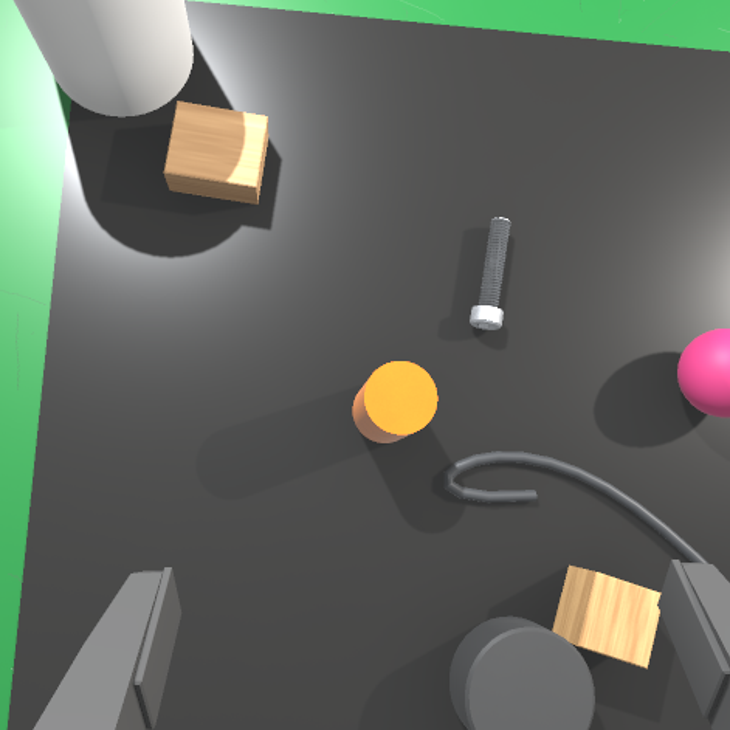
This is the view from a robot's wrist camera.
What's the lateral misalignment of the cylinder at (519, 679) relative to the jaws, in centimetres? Tell me briefly. Answer: Roughly 5 cm to the right for the cylinder at (519, 679).
How far is the bolt laterally from where the fingertips are, in centimetres? Tell me briefly. Answer: Roughly 5 cm to the right.
How far forward of the tool tip is the ball, along the tool axis, in centimetres? Answer in a sentence. Answer: The ball is 19 cm ahead.
